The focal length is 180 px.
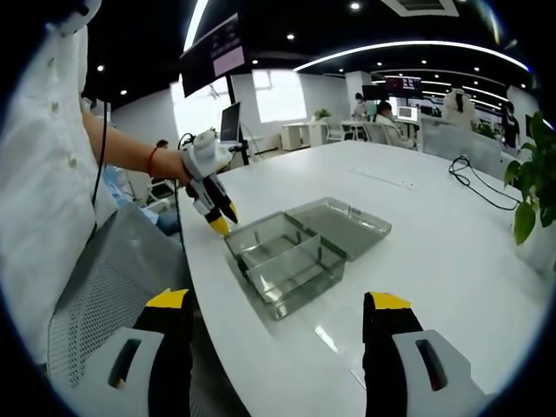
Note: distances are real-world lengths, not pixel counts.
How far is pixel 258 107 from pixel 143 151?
532.3 centimetres

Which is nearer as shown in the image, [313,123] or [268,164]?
[268,164]

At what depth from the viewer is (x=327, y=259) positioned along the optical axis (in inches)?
9.86

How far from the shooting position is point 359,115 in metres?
3.590

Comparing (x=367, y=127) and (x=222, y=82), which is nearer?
(x=367, y=127)

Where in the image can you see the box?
(286, 251)

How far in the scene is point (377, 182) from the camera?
0.500 m

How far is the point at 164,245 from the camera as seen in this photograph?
0.302 meters

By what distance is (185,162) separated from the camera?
29.2 cm

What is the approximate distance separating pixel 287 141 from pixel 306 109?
152.9 centimetres

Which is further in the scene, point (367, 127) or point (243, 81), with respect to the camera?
point (243, 81)

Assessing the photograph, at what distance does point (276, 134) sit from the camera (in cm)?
517.3

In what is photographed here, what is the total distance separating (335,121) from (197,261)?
4.001 meters

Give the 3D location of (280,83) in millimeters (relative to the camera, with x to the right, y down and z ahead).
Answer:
(46, -3964, 4678)

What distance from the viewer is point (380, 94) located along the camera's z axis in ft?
8.601

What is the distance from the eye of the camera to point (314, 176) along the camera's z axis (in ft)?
2.001

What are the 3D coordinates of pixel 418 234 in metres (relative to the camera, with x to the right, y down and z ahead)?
(0.261, 0.043, 0.269)

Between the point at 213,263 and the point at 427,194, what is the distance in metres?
0.557
